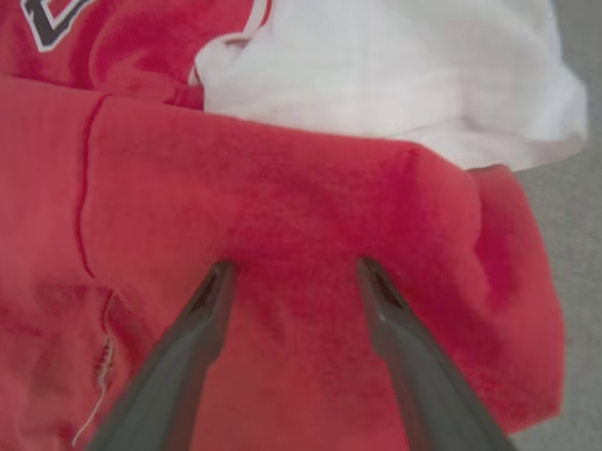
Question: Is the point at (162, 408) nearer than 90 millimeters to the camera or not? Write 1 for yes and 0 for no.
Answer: 1

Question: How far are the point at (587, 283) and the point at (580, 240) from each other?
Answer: 20 millimeters

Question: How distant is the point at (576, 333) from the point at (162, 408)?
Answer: 170 millimeters

